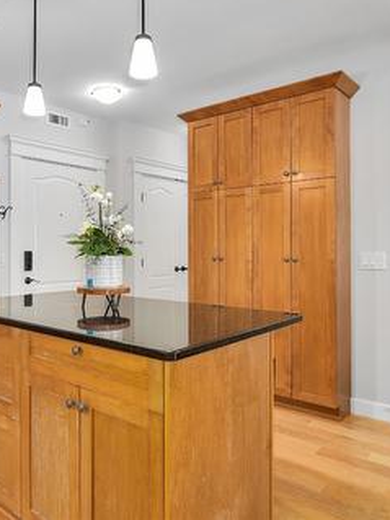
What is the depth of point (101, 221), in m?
2.039
